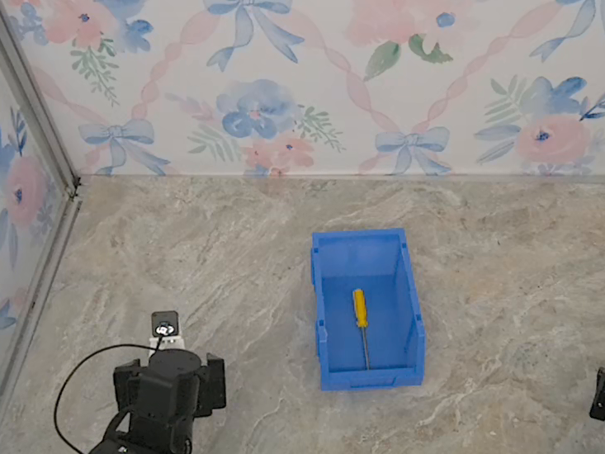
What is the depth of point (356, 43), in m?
1.034
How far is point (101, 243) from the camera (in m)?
1.124
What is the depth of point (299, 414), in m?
0.925
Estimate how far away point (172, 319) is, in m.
0.757
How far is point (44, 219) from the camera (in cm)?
118.9
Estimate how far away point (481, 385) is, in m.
0.954
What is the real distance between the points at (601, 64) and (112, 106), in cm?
86.7
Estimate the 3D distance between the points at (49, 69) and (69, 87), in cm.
4.2
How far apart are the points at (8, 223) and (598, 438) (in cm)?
100.7
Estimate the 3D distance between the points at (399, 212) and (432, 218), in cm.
6.2
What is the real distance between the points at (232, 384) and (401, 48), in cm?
61.8
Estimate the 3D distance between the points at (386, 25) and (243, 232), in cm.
44.2
